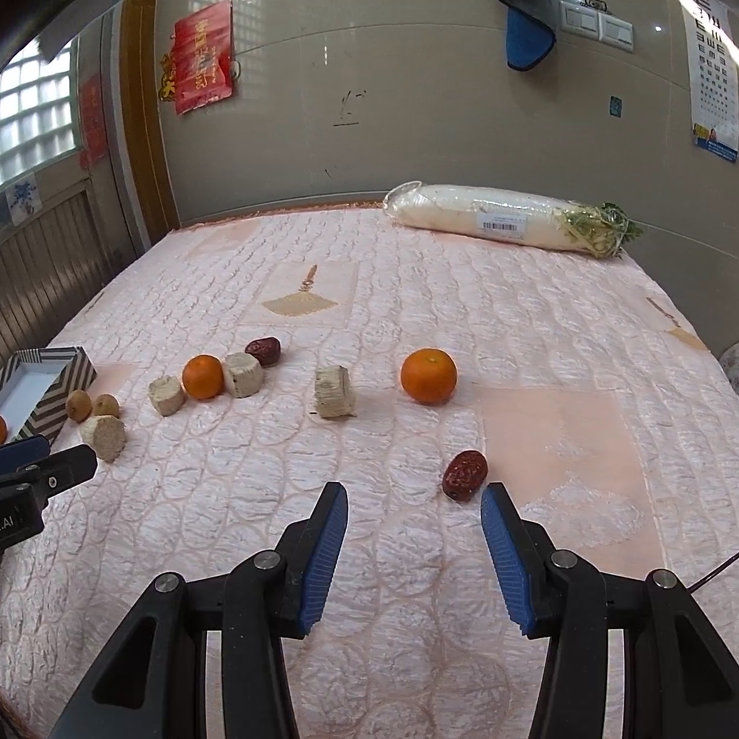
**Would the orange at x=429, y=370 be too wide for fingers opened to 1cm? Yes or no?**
yes

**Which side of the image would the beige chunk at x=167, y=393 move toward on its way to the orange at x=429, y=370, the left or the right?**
right

